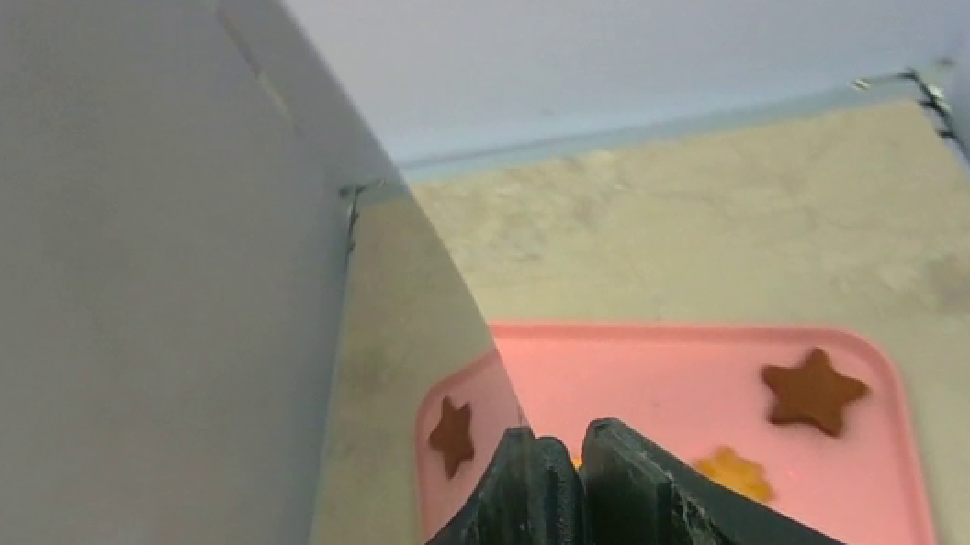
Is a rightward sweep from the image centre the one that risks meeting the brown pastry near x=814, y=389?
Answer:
Yes
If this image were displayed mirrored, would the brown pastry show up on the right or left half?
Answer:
Left
